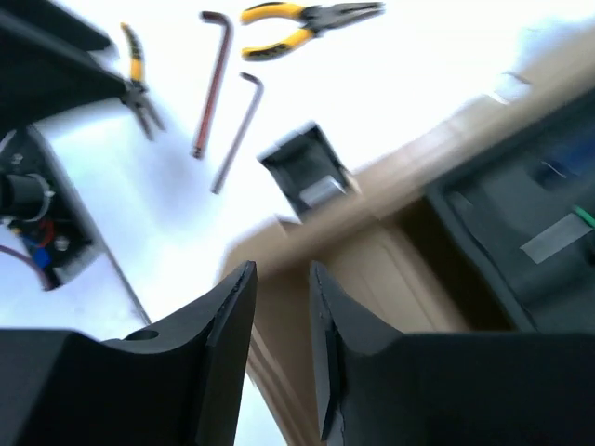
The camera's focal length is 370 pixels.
Would it be a mistake to describe the smaller rod seen at (226, 166) as being to the right of the pliers seen at (319, 19) in this photo?
Answer:
Yes.
Cutting away the image from the top down, is the pliers seen at (319, 19) gone before the smaller rod seen at (226, 166)?
Answer:
Yes.
Does moving the smaller rod seen at (226, 166) rightward, as the camera sees it, eat into the gap between it and the pliers seen at (319, 19)?
Answer:
Yes.
